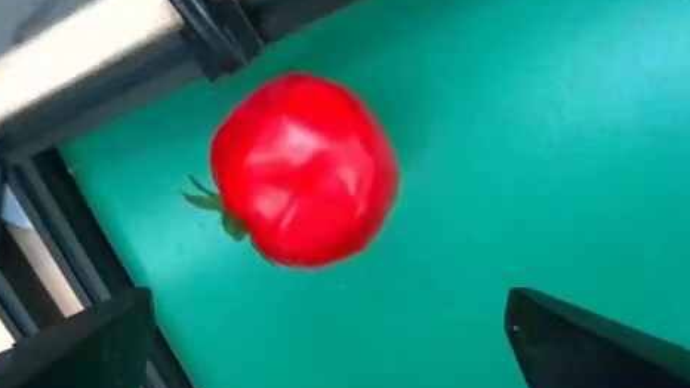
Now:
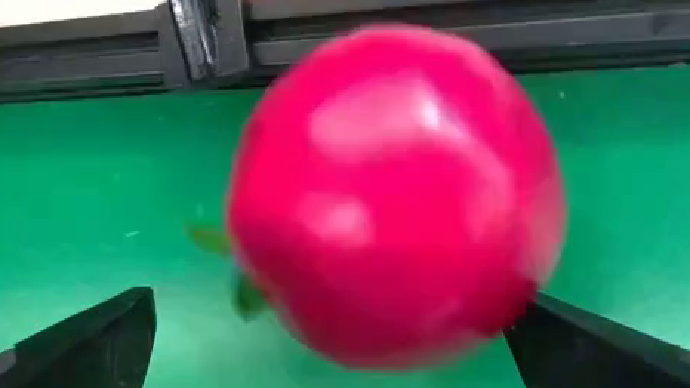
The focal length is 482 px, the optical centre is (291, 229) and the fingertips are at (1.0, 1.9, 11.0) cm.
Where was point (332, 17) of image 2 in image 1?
out of view
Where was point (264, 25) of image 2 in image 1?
[261, 8]
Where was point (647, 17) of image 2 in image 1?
out of view
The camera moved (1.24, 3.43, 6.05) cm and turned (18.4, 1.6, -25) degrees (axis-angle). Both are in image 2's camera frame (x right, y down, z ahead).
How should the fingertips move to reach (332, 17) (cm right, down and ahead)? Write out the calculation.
In image 1: out of view, so can't triangulate
Estimated depth ≈ 13.0 cm
Right of the camera = (x - centre x) · depth / focal length = (332 - 291) · 13.0 / 482 = 1.1 cm
Down from the camera = (y - centre y) · depth / focal length = (17 - 229) · 13.0 / 482 = -5.7 cm
Offset = (right, down, depth) - fingertips = (1.1, -5.7, 13.0) - (1.0, 1.9, 11.0) = (0.1, -7.6, 2.0) cm
Would the fingertips close on that exact spot? no
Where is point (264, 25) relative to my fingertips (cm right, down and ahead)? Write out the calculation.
In image 1: (261, 8)
Lens distortion: small
With the camera's turn undone = (261, 8) rotated by (-18.4, -1.6, 25) degrees = (307, 176)
Disparity in y = 176 - 25 = 151 px
Pixels from centre = 176 - 229 = -53 px
Depth = (focal length · move down - pixels from centre · move ahead) / disparity = (482 · 3.43 - (-53) · 6.05) / 151 = (1653.26 - (-320.65)) / 151 = 1973.91 / 151 = 13.1 cm
Right of the camera = (x - centre x) · depth / focal length = (264 - 291) · 13.1 / 482 = -0.7 cm
Down from the camera = (y - centre y) · depth / focal length = (25 - 229) · 13.1 / 482 = -5.5 cm
Offset = (right, down, depth) - fingertips = (-0.7, -5.5, 13.1) - (1.0, 1.9, 11.0) = (-1.7, -7.4, 2.1) cm
Would the fingertips close on that exact spot? no
